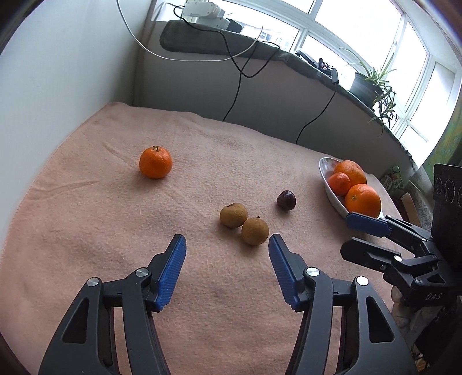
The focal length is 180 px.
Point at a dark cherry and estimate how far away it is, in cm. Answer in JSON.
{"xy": [286, 200], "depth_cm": 20.5}
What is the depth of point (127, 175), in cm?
17.2
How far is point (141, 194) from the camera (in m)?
0.163
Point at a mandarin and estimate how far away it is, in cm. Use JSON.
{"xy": [156, 162], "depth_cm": 16.8}
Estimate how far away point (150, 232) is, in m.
0.139
